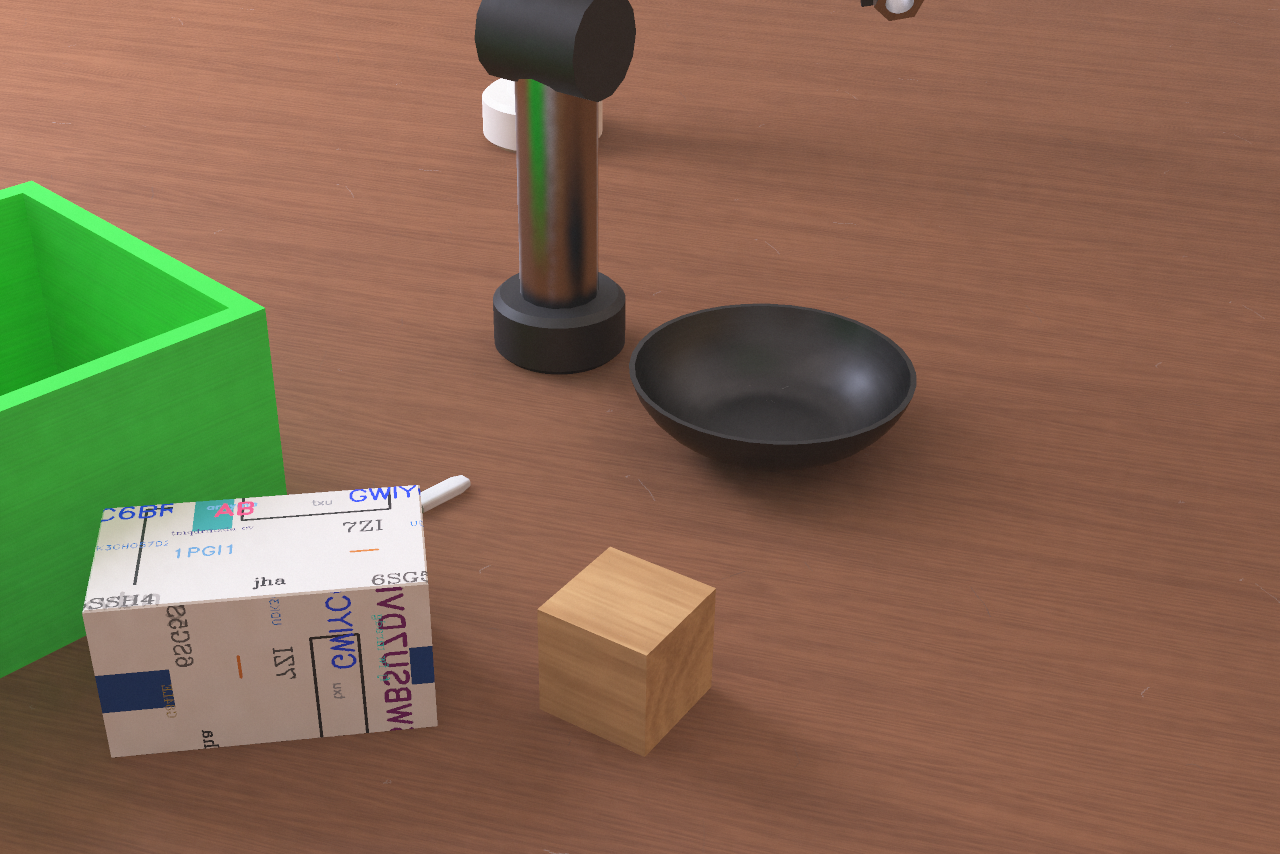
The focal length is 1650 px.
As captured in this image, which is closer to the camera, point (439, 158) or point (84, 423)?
point (84, 423)

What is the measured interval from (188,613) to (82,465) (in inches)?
4.01

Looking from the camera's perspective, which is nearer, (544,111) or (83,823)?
(83,823)

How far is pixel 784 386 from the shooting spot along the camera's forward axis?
35.50 inches

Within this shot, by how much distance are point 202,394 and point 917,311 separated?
454 millimetres

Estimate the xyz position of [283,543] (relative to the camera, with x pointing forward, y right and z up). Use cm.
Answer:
(65.4, -14.1, -4.6)

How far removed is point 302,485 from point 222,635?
0.198 metres

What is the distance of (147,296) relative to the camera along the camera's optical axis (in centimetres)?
77.5

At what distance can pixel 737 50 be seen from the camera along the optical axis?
55.14 inches

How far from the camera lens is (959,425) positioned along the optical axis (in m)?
0.880

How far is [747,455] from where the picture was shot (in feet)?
2.616

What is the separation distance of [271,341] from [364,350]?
0.055 m

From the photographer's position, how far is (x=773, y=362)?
0.909 meters

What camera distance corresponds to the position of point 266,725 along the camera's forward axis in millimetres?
656

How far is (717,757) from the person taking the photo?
65.8 cm

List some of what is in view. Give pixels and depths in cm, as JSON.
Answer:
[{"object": "box", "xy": [261, 620], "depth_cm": 63.0}, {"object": "bowl", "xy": [772, 384], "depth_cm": 90.3}]

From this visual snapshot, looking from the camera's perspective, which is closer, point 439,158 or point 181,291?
point 181,291

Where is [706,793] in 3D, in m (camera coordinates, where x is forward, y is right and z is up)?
(0.641, 0.026, -0.142)
